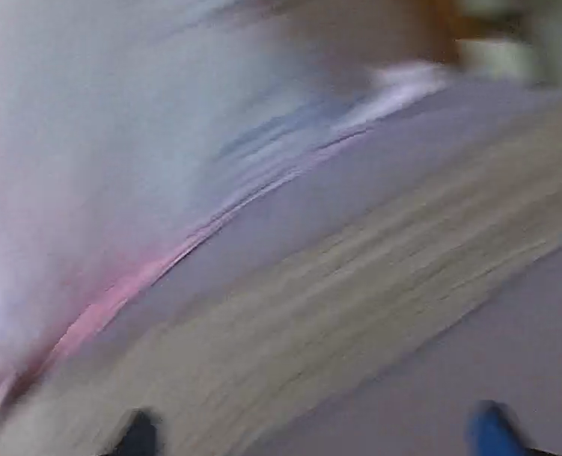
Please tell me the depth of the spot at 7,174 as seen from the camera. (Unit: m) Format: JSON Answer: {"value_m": 0.284}
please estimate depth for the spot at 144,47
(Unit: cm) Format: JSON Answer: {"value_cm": 27.3}
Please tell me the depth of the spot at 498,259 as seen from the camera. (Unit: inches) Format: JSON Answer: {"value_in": 8.7}
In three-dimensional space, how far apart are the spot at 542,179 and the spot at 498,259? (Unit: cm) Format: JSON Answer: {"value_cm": 6.4}
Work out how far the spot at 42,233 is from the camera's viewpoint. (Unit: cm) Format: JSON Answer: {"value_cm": 30.6}
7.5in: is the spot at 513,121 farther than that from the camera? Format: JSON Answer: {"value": true}
